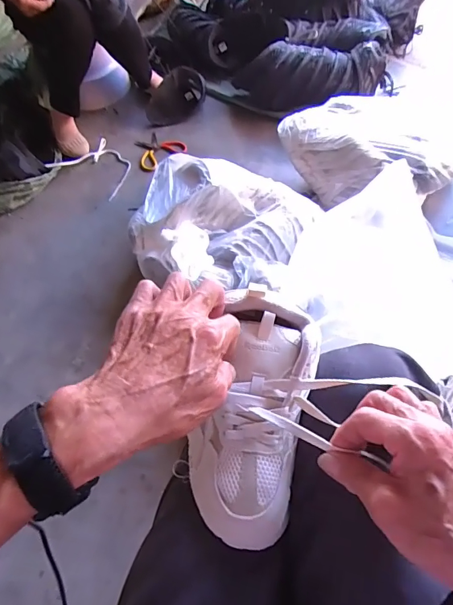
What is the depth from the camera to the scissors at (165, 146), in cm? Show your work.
Edge pixels: (140, 169), (185, 144)
Physical size across the view ≈ 17.1 cm
Apparent size = √((185 − 140)² + (169 − 144)²) = 51 px
Focal length ≈ 410 px
Distance from the camera = focal length × physical size ÷ apparent size = 410 × 17.1 ÷ 51 = 137.5 cm
